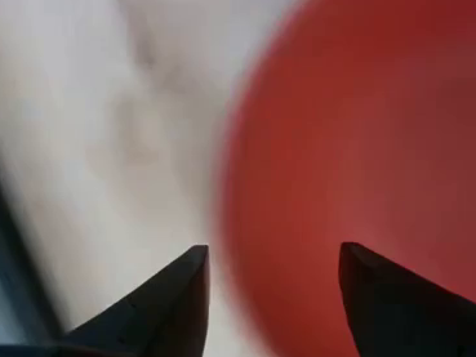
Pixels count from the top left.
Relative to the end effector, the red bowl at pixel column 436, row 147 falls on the right.
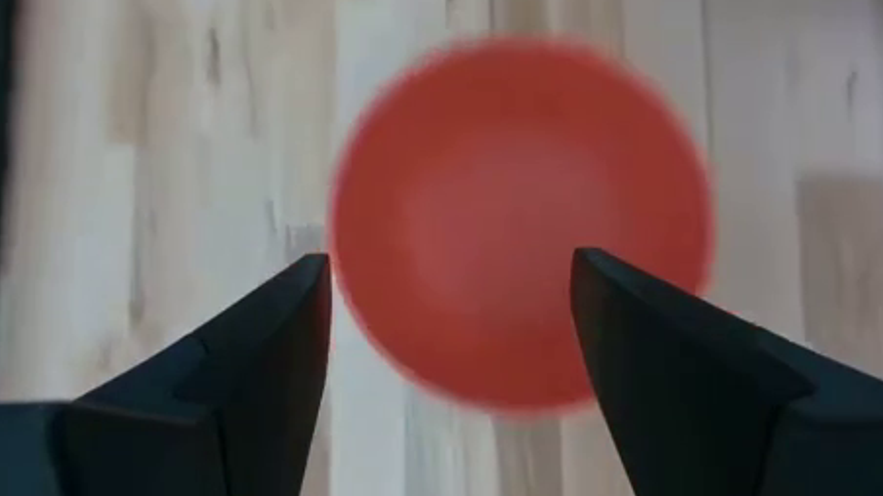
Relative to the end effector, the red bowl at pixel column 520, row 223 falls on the right.
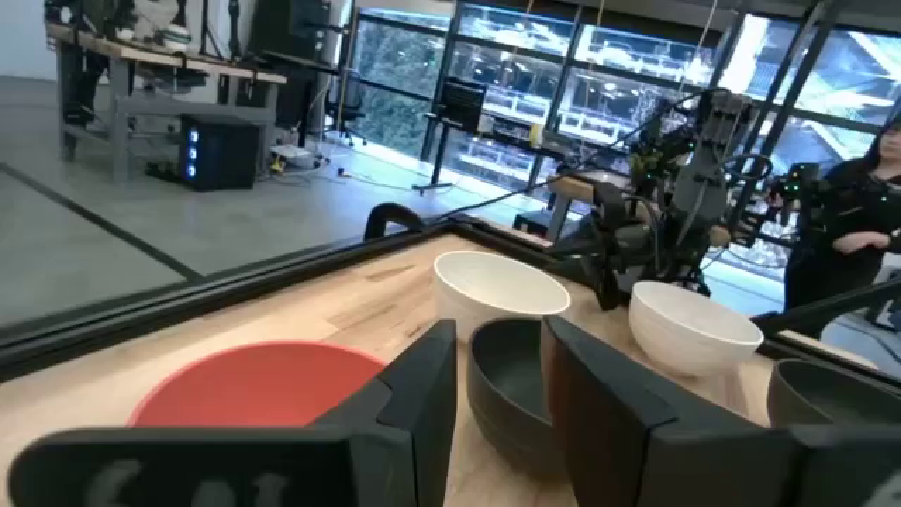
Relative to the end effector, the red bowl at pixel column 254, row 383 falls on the left.
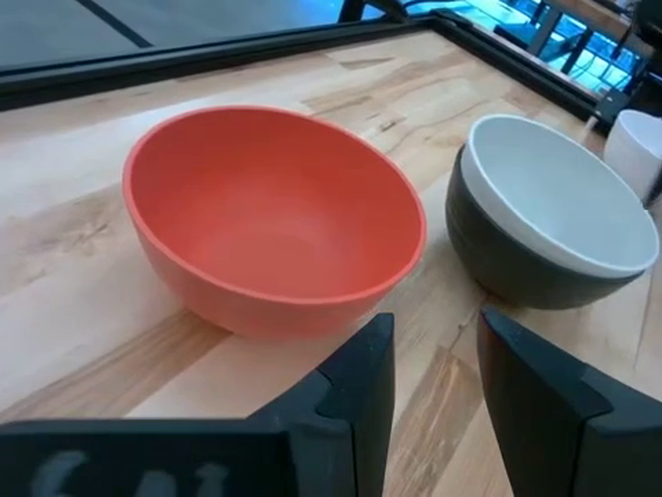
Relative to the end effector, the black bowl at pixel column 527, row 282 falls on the right.
